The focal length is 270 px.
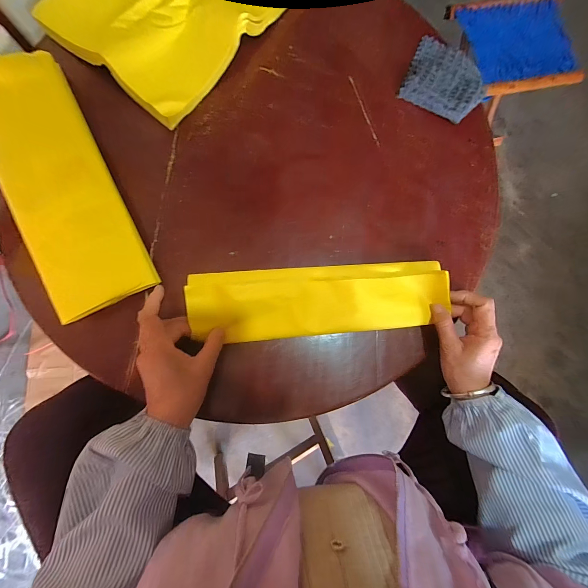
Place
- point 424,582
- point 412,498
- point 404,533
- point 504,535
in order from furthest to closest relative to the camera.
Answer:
point 504,535 > point 412,498 > point 404,533 > point 424,582

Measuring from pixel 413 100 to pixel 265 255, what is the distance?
1.142ft

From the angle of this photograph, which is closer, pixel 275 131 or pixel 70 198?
pixel 70 198

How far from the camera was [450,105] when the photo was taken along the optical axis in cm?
42.9

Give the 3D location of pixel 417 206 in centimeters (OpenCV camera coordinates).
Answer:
(19.5, -13.9, 43.4)

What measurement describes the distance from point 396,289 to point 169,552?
36.4 centimetres

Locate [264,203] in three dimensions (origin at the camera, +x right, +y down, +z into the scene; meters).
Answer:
(-0.043, -0.134, 0.403)

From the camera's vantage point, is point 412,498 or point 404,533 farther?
point 412,498

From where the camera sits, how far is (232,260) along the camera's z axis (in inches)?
15.23

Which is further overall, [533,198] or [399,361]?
[533,198]

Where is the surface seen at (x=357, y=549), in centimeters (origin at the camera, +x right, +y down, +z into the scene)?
(5.2, 21.0, 22.5)

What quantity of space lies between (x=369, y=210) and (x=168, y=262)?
0.305 metres

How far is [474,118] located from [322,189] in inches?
11.09

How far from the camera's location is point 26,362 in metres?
0.808

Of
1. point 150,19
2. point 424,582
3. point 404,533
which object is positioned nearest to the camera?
point 424,582

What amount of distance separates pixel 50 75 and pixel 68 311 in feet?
1.031

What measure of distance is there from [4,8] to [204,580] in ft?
2.455

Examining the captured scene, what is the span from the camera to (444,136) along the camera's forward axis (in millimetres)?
440

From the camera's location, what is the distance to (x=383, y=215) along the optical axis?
42.5 cm

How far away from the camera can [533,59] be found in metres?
0.736

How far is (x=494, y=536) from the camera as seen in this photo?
31.2 cm

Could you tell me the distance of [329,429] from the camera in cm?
87.2

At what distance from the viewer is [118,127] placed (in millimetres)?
417
